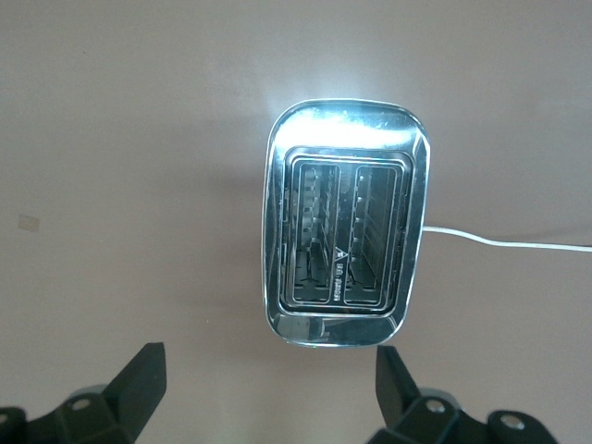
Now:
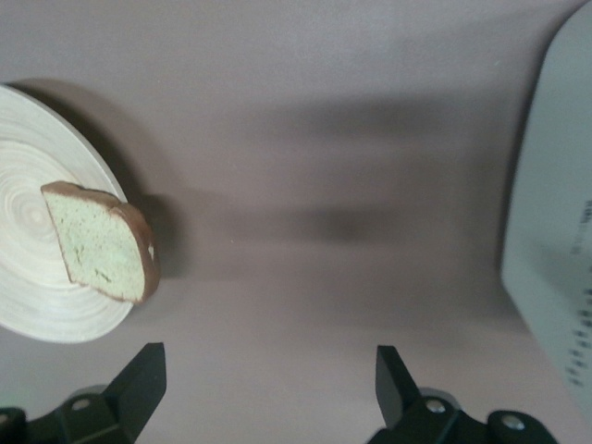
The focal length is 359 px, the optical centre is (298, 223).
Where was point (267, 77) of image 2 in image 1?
[129, 132]
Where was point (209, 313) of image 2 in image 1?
[81, 296]
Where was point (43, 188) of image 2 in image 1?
out of view
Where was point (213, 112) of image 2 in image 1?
[92, 151]
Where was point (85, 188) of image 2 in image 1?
out of view
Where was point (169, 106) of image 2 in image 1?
[61, 144]
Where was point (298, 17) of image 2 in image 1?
[149, 101]
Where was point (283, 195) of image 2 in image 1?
[139, 208]
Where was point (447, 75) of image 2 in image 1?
[234, 141]
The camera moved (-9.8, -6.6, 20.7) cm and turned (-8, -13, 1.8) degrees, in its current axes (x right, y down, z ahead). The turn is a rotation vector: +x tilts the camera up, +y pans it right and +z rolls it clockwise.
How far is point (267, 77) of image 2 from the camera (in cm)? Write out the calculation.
In image 1: (129, 132)
Lens distortion: small
Corrected for the turn = (129, 132) rotated by (8, 13, -1.8) degrees = (212, 90)
Shift in x = 212 - 267 = -55 px
Pixels from centre = 212 - 298 = -86 px
Depth = (focal length * move right - pixels from centre * move ahead) / shift = (359 * (-9.8) - (-86) * 20.7) / (-55) = (-3518.2 - (-1780.2)) / (-55) = -1738 / (-55) = 31.6 cm
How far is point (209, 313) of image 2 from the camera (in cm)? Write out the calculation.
In image 1: (81, 296)
Lens distortion: small
Corrected for the turn = (81, 296) rotated by (8, 13, -1.8) degrees = (184, 245)
Shift in y = 245 - 313 = -68 px
Pixels from centre = 245 - 223 = 22 px
Depth = (focal length * move down - pixels from centre * move ahead) / shift = (359 * (-6.6) - 22 * 20.7) / (-68) = (-2369.4 - 455.4) / (-68) = -2824.8 / (-68) = 41.5 cm
